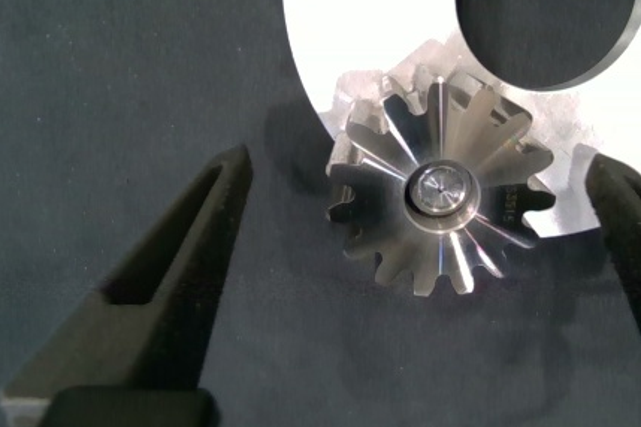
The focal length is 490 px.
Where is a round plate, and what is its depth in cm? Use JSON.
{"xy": [348, 2], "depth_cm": 12.6}
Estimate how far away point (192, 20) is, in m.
0.134
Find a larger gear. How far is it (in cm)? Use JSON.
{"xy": [441, 203], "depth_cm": 11.0}
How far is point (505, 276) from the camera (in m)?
0.164
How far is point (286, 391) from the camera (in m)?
0.175
